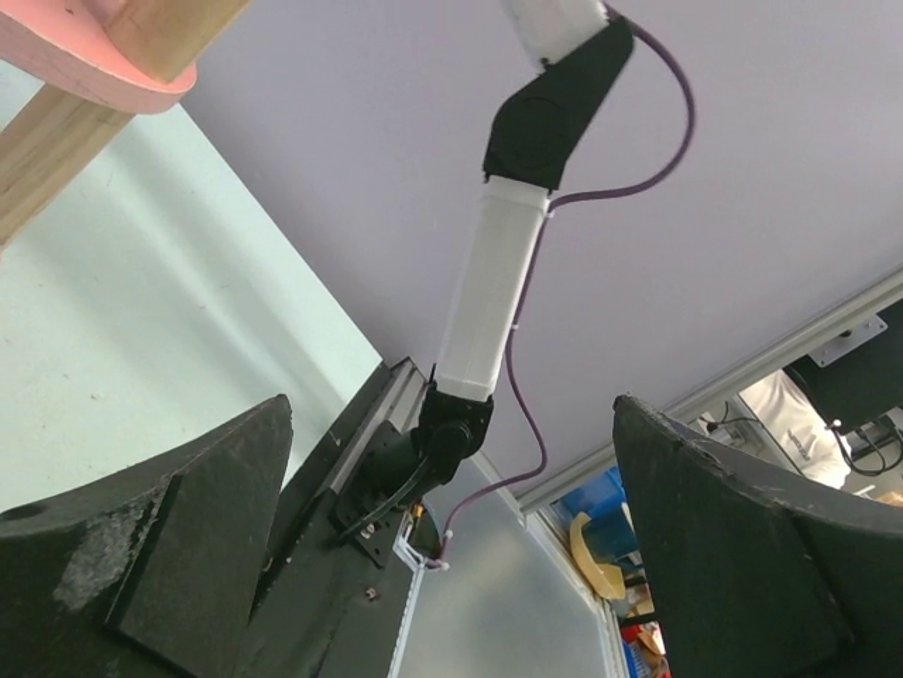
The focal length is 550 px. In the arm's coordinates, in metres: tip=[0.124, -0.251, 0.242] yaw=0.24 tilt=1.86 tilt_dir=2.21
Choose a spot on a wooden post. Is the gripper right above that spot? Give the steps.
Wooden post: pixel (61, 130)
Where the gripper would land: below the image
Offset right in the image ≈ -0.153 m
Offset up in the image ≈ 0.110 m
Image right, in the arm's axes = (cos(yaw), sin(yaw)) = (cos(0.24), sin(0.24)) = (0.971, 0.238)
Image up, in the arm's axes = (-sin(yaw), cos(yaw)) = (-0.238, 0.971)
Move = offset right × image right + offset up × image up = -0.153 × (0.971, 0.238) + 0.110 × (-0.238, 0.971) = (-0.175, 0.070) m
New position = tip + move = (0.124, -0.251) + (-0.175, 0.070) = (-0.051, -0.181) m
Distance to move = √((-0.175)² + 0.070²) = 0.188 m
Lined up (within 0.02 m)? 0.188 ≥ 0.02, so no
